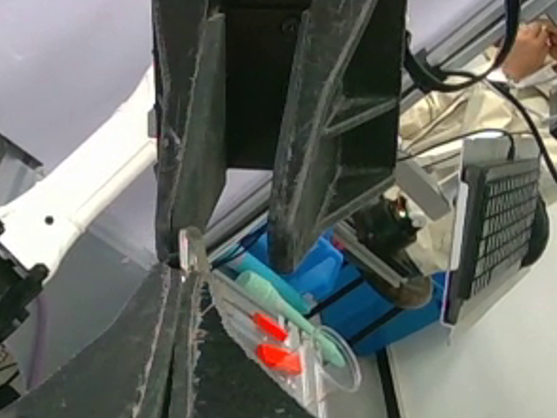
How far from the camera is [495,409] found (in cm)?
258.0

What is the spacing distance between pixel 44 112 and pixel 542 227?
0.646 m

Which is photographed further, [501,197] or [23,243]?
[501,197]

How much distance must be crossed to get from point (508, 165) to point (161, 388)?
2.333 feet

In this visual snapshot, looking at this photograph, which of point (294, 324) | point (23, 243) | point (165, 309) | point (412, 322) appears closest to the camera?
point (165, 309)

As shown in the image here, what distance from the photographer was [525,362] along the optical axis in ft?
8.546

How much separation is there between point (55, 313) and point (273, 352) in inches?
13.20

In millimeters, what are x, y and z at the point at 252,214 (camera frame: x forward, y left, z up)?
(862, 31, -6)

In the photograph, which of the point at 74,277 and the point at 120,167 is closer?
the point at 120,167

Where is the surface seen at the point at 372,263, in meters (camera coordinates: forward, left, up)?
(1.529, -0.186, -0.110)

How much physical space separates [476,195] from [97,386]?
2.083 ft

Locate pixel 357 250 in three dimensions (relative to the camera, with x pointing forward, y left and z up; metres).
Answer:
(1.490, -0.152, -0.082)

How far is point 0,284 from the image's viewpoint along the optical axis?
20.25 inches

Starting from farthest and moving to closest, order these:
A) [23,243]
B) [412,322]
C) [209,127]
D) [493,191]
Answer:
[412,322], [493,191], [23,243], [209,127]

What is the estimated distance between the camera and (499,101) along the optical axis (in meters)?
0.776

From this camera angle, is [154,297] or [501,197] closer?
[154,297]

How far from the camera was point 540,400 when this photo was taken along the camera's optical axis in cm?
249.0

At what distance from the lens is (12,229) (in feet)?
1.712

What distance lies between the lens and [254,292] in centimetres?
106.7

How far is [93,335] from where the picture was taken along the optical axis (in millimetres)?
769

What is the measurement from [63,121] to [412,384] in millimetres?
2340

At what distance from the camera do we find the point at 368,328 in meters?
1.944

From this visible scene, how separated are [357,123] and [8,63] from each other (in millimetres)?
651
